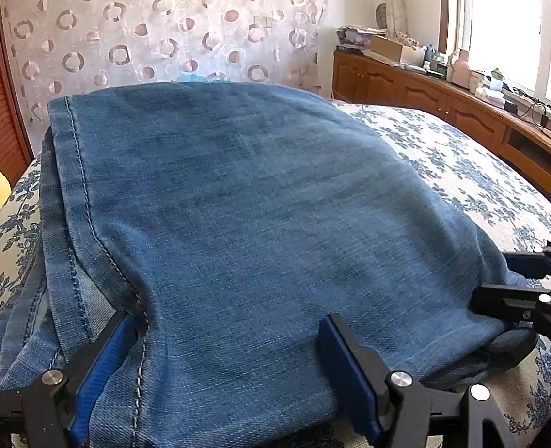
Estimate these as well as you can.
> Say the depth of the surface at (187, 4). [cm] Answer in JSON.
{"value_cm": 156.7}
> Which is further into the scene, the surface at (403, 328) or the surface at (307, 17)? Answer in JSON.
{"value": "surface at (307, 17)"}
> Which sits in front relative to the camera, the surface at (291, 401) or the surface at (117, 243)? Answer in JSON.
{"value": "surface at (291, 401)"}
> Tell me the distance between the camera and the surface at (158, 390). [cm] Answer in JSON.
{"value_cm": 7.6}
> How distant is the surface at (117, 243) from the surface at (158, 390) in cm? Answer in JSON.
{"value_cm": 6.1}
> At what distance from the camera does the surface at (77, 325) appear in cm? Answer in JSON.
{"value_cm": 8.3}
